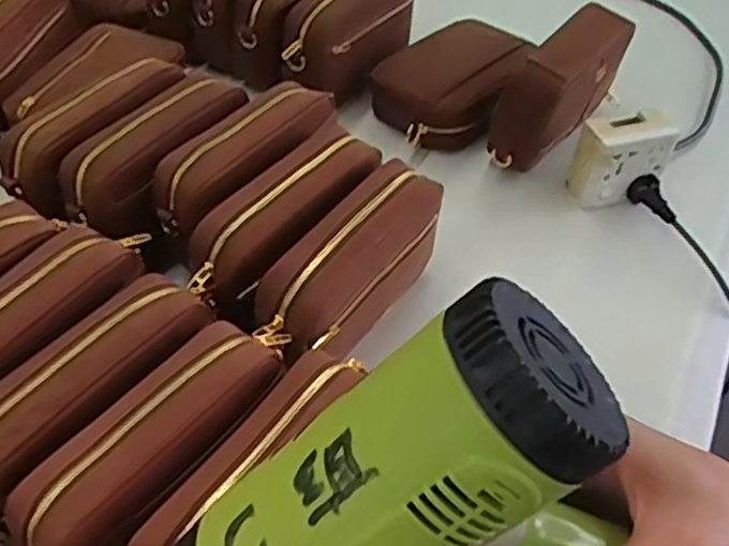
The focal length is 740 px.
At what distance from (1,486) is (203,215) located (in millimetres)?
249

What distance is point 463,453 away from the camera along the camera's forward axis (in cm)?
21.9

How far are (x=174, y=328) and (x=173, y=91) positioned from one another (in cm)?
24.5

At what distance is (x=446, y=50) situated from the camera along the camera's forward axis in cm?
81.4

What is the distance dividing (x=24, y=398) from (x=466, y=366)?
0.347 meters

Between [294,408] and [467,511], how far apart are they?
266 mm

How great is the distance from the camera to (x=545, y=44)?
0.772m

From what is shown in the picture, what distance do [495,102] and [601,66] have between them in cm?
10.9

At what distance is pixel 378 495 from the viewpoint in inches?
9.13

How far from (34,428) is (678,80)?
0.674m

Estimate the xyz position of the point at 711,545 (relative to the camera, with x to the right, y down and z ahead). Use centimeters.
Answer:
(12.3, 9.7, 26.2)

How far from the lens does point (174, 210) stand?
1.981ft

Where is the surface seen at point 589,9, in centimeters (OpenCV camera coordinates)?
(21.8, -25.6, 71.7)

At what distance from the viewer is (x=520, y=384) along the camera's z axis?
211 millimetres

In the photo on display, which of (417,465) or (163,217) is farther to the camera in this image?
(163,217)

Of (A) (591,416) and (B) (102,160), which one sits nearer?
(A) (591,416)

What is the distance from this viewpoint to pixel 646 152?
2.291 ft

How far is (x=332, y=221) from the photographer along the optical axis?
0.568m

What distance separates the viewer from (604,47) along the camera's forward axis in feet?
2.305

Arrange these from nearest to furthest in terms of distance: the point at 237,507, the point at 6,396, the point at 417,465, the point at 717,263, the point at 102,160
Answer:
the point at 417,465, the point at 237,507, the point at 6,396, the point at 102,160, the point at 717,263

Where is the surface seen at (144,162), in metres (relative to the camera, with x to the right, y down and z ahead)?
(-0.179, -0.090, 0.601)

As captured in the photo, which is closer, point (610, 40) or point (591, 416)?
point (591, 416)

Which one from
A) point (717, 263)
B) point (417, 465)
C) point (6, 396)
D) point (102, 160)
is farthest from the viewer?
point (717, 263)
